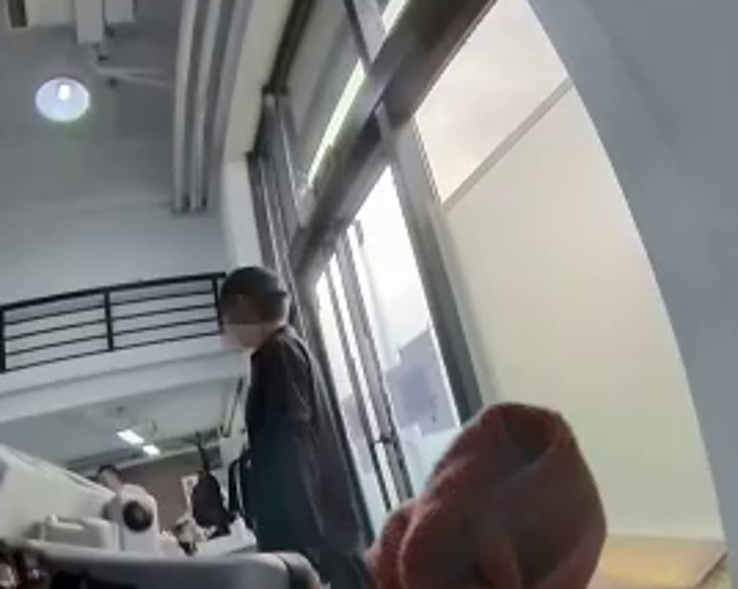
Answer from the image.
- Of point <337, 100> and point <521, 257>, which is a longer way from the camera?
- point <337, 100>
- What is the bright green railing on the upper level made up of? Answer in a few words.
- The railing is black, with horizontal bars.
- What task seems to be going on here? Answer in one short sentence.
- No clear task can be made out, as the camera is tilted up at a room where someone is standing.
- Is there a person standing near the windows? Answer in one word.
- Yes
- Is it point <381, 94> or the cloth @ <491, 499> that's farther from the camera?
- point <381, 94>
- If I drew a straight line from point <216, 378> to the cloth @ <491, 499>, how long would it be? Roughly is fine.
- 5.1m
